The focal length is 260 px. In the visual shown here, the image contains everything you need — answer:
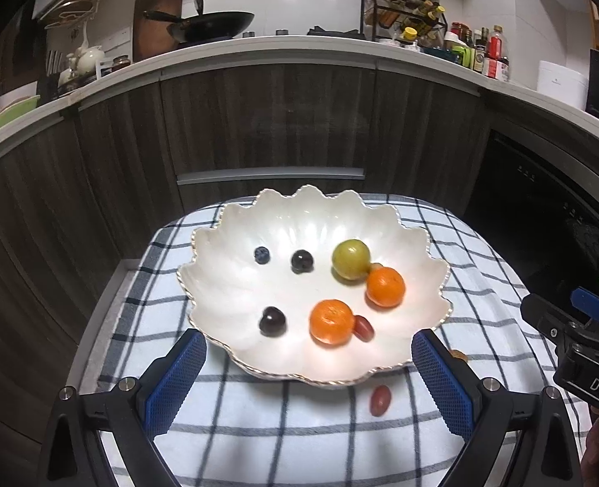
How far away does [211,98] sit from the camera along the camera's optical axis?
588mm

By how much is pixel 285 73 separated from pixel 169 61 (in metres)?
0.320

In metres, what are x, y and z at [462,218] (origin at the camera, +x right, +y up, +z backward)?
(0.605, 0.103, -0.809)

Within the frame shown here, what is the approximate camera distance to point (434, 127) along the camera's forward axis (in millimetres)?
645

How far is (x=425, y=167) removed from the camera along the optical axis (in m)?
0.731

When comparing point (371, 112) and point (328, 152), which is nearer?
point (371, 112)

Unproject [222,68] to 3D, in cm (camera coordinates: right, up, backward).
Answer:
(-20.6, 46.6, -53.8)

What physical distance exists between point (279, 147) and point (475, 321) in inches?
25.31

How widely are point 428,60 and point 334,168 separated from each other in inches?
17.45

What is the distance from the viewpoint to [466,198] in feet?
2.501

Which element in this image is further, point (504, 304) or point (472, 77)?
point (472, 77)

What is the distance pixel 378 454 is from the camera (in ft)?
0.501

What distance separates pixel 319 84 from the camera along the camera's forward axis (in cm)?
58.2

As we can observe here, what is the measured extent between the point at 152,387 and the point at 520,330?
1.193 feet

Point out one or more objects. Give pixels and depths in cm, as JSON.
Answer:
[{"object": "checked blue-and-white cloth", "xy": [311, 445], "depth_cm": 16.5}, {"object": "small red oval fruit", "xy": [380, 399], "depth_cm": 18.6}, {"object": "blueberry", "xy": [262, 254], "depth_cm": 32.9}, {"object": "green round fruit", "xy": [350, 259], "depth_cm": 28.8}, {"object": "white scalloped ceramic bowl", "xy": [270, 222], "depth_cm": 35.9}]

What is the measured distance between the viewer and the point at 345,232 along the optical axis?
36.6 centimetres

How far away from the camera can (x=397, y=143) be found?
0.685 meters

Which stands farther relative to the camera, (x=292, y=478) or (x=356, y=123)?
(x=356, y=123)
